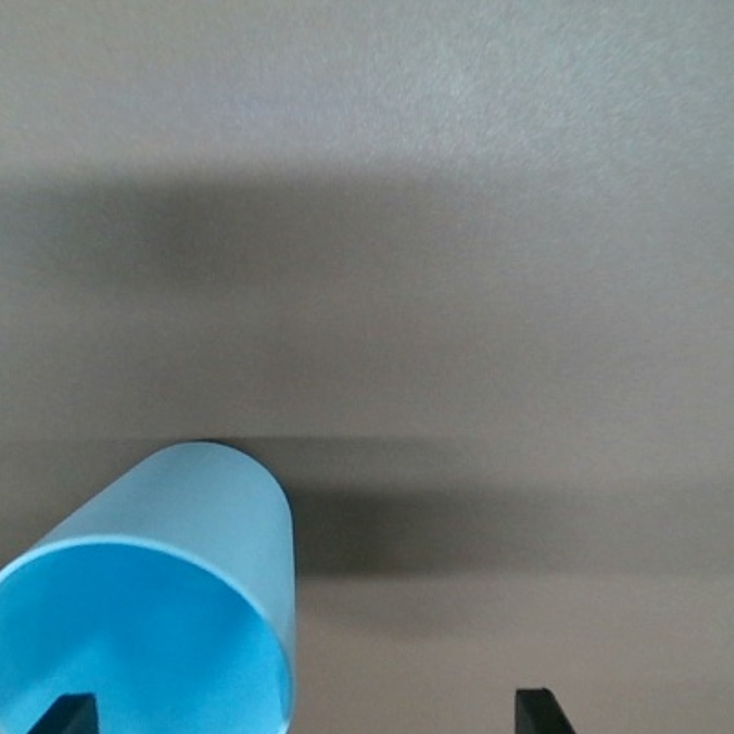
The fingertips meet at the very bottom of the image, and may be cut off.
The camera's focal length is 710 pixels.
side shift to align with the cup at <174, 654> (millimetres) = 45 left
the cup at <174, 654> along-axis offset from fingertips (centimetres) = 5.6
